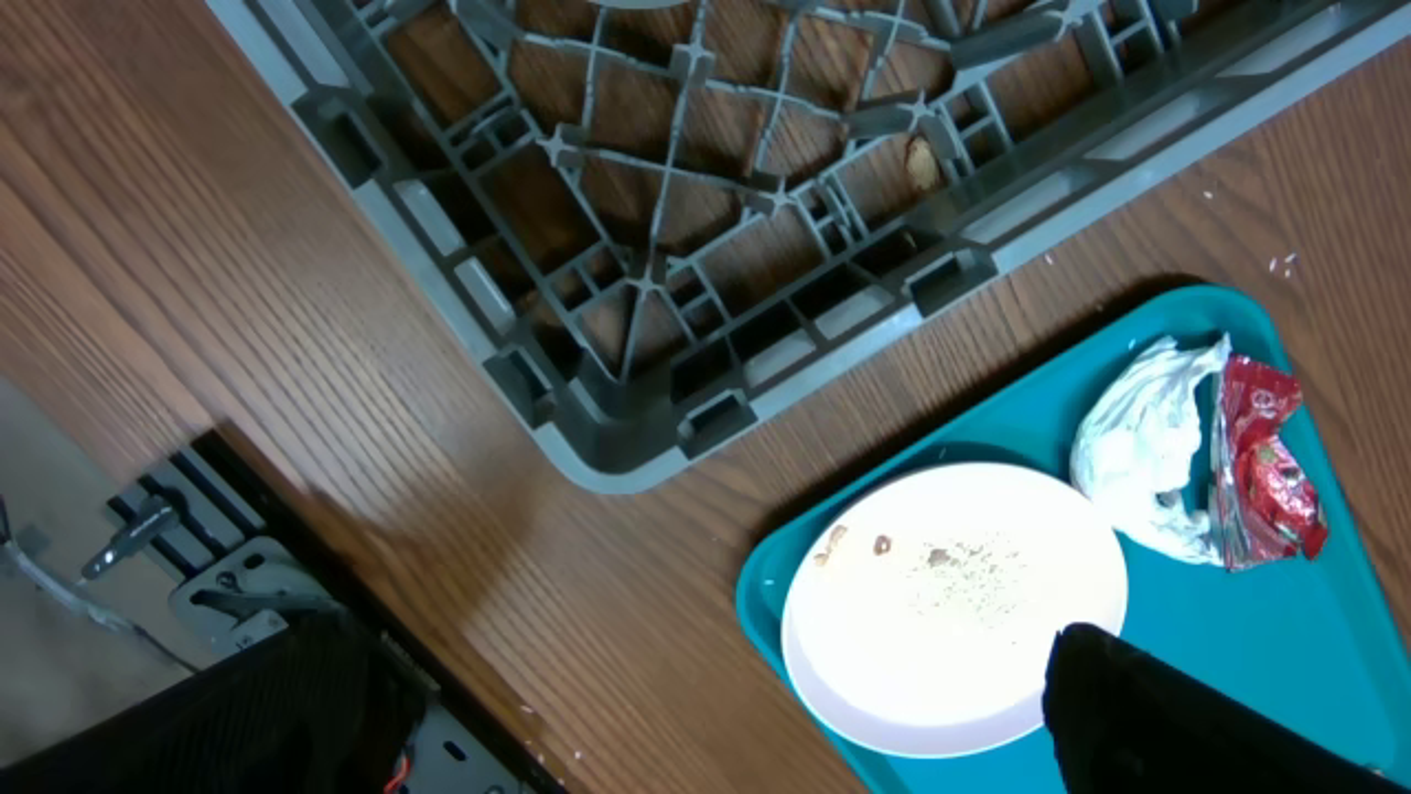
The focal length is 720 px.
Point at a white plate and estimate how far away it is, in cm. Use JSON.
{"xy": [949, 629], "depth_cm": 40.1}
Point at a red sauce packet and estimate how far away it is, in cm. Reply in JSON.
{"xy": [1259, 462], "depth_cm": 36.6}
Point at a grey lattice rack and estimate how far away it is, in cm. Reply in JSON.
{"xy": [728, 199], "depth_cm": 32.0}
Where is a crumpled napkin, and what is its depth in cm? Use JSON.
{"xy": [1147, 431], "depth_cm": 34.6}
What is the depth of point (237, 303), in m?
0.329
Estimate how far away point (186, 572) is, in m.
0.342
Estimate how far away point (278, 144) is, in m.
0.308
